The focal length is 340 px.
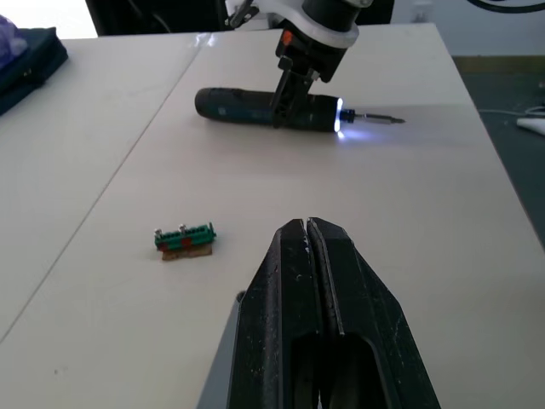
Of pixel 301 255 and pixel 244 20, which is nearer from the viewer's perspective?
pixel 301 255

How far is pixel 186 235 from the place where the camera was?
27.6 cm

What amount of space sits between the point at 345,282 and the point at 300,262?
1.0cm

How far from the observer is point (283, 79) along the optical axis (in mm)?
343

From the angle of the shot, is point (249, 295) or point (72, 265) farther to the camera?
point (72, 265)

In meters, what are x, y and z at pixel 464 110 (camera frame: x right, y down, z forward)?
(0.223, -0.108, 0.385)

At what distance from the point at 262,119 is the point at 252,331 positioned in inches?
13.43

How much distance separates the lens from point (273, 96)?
0.365 meters

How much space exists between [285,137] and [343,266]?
30.8cm

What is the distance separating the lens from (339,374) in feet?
0.199

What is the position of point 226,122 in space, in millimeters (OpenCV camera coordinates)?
(-56, -98, 405)

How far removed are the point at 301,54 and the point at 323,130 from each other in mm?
82

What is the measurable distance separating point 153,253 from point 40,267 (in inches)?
4.23

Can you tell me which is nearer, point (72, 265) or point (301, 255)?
point (301, 255)

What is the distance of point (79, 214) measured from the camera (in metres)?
0.335

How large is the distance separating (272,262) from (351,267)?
0.66 inches

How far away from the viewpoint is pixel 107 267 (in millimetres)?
281

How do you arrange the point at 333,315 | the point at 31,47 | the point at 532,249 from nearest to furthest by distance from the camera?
the point at 333,315
the point at 532,249
the point at 31,47

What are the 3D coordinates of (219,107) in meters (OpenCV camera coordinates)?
(-0.064, -0.113, 0.398)

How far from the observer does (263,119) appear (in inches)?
14.94

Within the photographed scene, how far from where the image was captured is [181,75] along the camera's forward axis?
53.7cm

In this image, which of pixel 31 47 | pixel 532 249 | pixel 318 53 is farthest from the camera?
pixel 31 47

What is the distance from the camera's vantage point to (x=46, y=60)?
569 millimetres
